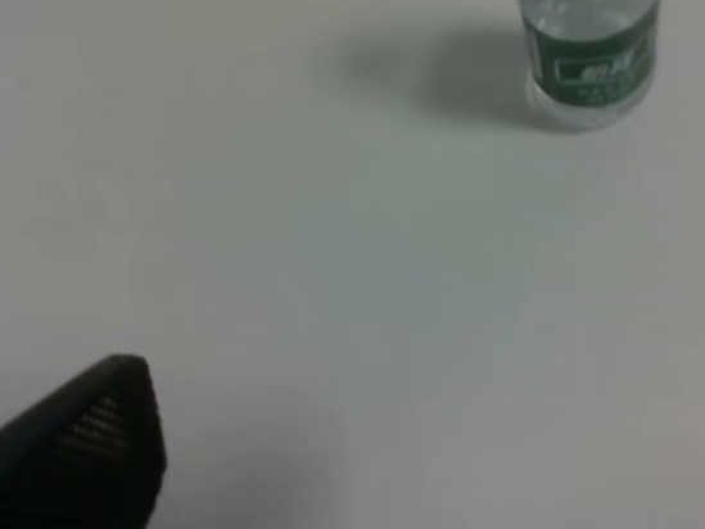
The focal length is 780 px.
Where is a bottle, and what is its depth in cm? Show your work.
Position in the image: (591, 30)
Edge pixels: (522, 20), (656, 20)
Span in pixels = 656 - 522 = 134 px
Real span: about 5.4 cm
Depth = focal length * real span / span in pixels = 780 * 5.4 / 134 = 31.4 cm
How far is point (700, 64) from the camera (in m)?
0.38
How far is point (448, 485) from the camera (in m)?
0.32
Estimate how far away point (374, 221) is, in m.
0.38
